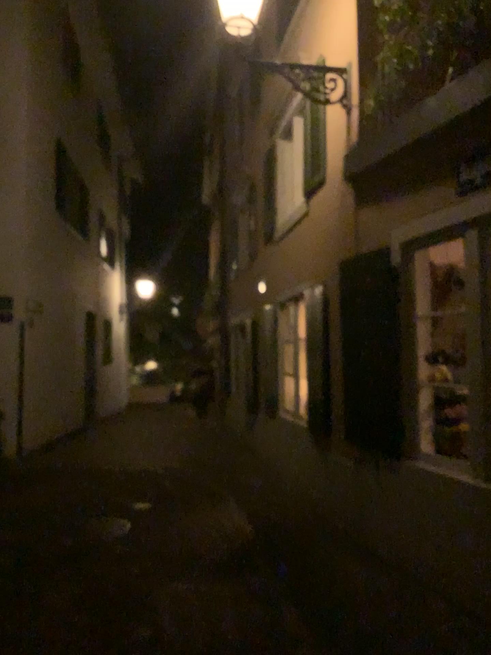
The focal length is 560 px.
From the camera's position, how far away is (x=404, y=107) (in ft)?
12.5

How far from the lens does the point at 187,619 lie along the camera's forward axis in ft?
11.0

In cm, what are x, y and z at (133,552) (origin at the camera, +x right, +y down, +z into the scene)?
(-91, 190, 454)

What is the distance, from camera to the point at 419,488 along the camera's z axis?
3676 mm

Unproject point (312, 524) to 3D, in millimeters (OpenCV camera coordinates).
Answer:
(602, 1819, 4957)

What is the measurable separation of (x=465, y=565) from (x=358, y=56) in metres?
3.86

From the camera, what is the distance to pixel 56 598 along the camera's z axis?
3.68 metres

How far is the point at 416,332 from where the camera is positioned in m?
3.96

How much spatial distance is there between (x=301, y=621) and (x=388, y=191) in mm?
2929

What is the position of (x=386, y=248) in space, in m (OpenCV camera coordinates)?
(1.06, -0.54, 4.16)

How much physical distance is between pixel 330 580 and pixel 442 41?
3.50 m

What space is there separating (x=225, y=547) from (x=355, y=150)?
3392mm

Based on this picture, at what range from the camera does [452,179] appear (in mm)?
3439

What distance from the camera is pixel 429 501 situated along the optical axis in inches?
141

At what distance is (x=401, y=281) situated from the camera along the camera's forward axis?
3.96m

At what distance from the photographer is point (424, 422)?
393 centimetres
